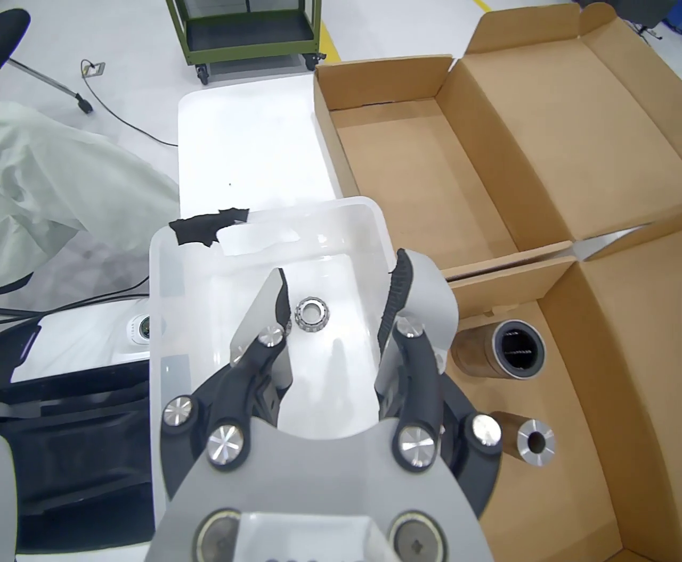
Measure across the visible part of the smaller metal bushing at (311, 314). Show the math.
Actual size ~ 3.8 cm
Endpoints: (311, 297), (311, 332)
Apparent size = 332 - 297 = 35 px
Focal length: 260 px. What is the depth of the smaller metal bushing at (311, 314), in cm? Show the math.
Distance from the camera = focal length * actual size / apparent size = 260 * 3.8 / 35 = 28.2 cm
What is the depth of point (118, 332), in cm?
48.6
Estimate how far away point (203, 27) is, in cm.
122.6
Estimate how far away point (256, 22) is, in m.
1.259
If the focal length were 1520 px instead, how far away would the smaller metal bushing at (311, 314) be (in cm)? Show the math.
Distance from the camera = focal length * actual size / apparent size = 1520 * 3.8 / 35 = 165.0 cm
